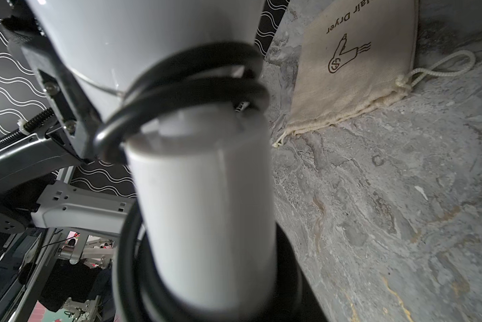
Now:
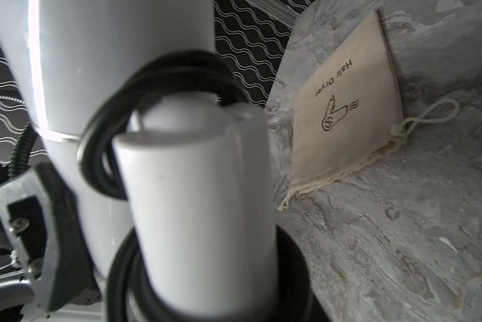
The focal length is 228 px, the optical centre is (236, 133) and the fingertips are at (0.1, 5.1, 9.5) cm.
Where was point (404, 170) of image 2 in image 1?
[399, 121]
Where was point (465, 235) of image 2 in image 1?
[439, 186]
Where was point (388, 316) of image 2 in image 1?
[354, 242]
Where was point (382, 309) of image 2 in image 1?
[350, 237]
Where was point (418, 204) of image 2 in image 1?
[405, 154]
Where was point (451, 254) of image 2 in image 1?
[421, 201]
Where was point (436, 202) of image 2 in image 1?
[421, 155]
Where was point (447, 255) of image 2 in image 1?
[418, 201]
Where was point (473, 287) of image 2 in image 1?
[432, 228]
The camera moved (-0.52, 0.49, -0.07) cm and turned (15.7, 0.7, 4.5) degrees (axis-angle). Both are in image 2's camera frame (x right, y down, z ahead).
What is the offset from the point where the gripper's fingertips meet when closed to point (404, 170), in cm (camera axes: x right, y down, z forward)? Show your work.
Match in image 1: (399, 121)
Lens distortion: small
Corrected for the turn = (399, 121) rotated by (-15.7, -0.7, -4.5) degrees = (398, 171)
Shift in x = 398 - 404 = -6 px, too small to triangulate
Depth: about 23.9 cm
Right of the camera: about 17.7 cm
Down from the camera: about 3.7 cm
Offset = (right, down, depth) - fingertips = (17.7, 3.7, 23.9) - (0.1, 5.1, 9.5) = (17.6, -1.4, 14.4) cm
Would the fingertips close on that exact spot? no
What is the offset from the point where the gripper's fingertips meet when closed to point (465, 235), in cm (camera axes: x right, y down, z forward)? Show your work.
Match in image 1: (439, 186)
Lens distortion: small
Corrected for the turn = (439, 186) rotated by (-15.7, -0.7, -4.5) degrees = (460, 239)
Shift in x = 460 - 465 = -5 px, too small to triangulate
Depth: about 17.7 cm
Right of the camera: about 17.9 cm
Down from the camera: about 7.4 cm
Offset = (right, down, depth) - fingertips = (17.9, 7.4, 17.7) - (0.1, 5.1, 9.5) = (17.8, 2.3, 8.2) cm
Would the fingertips close on that exact spot? no
